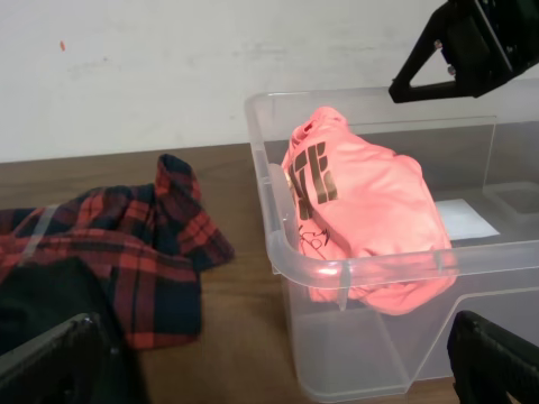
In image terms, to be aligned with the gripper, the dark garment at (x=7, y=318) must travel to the right.
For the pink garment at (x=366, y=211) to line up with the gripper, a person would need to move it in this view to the left.
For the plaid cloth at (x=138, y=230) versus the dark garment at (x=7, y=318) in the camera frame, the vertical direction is up.
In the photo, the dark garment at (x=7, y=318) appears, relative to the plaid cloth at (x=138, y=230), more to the left.
